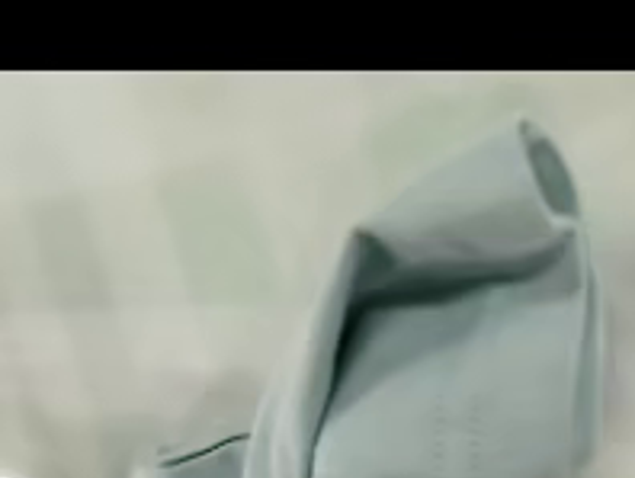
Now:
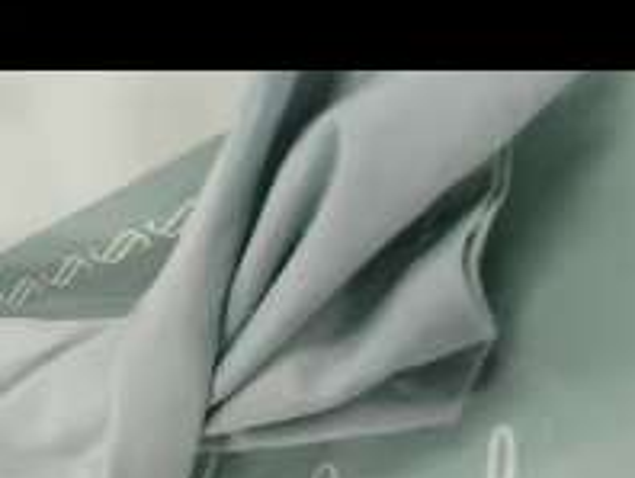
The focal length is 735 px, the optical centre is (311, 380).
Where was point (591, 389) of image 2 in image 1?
out of view
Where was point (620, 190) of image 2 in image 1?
out of view
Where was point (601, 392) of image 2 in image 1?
out of view
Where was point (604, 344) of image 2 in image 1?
out of view
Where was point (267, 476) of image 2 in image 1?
out of view
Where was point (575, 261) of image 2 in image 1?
out of view
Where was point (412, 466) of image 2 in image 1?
out of view
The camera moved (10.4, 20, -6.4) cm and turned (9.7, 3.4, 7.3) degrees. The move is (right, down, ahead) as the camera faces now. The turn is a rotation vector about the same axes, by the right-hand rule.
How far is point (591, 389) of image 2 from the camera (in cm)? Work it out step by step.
In image 1: out of view, so can't triangulate
Depth by eye: about 19.7 cm
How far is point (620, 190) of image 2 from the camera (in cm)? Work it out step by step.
In image 1: out of view, so can't triangulate
Depth by eye: about 17.9 cm
